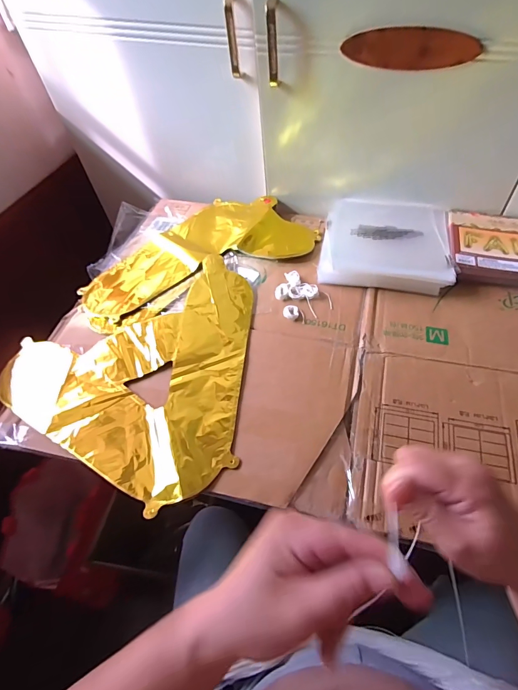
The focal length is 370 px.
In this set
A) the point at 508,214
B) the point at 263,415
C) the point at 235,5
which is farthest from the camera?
the point at 508,214

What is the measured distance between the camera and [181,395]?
515 mm

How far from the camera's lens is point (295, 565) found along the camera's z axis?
20.6 cm

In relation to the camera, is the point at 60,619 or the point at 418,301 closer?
the point at 418,301

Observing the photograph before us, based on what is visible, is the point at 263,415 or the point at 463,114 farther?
the point at 463,114

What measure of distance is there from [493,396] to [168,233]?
0.64 metres

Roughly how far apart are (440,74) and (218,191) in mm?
548

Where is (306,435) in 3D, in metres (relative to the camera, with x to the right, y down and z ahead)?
(0.063, 0.117, 0.466)

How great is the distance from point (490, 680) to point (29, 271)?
1.28 m

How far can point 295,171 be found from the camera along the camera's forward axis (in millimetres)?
720

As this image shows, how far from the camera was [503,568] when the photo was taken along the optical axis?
0.21 metres

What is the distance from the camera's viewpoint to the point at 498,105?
56.5 centimetres

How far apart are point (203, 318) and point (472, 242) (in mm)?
494

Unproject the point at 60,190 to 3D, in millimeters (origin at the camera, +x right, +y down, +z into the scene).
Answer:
(-563, -440, 1124)

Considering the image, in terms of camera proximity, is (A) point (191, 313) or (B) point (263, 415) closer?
(B) point (263, 415)

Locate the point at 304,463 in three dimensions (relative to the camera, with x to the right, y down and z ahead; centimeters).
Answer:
(5.7, 14.9, 44.9)

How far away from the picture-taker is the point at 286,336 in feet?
1.87

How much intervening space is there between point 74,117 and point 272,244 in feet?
1.77

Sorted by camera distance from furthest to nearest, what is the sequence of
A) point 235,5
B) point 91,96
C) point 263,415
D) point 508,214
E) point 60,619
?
point 60,619
point 91,96
point 508,214
point 235,5
point 263,415

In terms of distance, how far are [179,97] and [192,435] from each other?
715 mm

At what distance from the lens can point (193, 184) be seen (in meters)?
0.92

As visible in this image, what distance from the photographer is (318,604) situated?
195 millimetres

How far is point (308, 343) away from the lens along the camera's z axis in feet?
1.83
